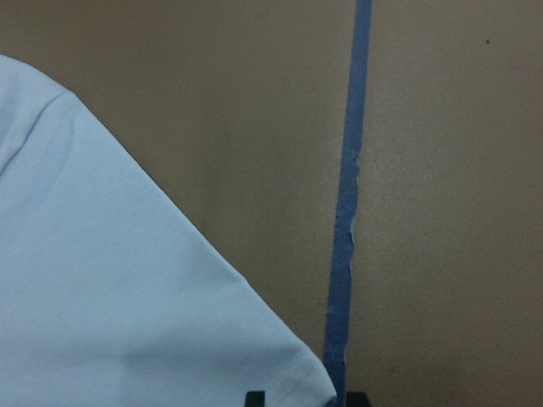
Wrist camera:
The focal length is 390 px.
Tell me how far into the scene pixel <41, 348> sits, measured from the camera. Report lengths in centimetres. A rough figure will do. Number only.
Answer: 18
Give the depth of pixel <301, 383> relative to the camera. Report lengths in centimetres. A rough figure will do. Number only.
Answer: 17
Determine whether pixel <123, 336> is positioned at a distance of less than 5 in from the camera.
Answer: No.
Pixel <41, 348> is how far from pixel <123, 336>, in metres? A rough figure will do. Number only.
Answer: 0.04
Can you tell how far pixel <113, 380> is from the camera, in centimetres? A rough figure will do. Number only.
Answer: 17
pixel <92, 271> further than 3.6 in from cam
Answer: Yes.
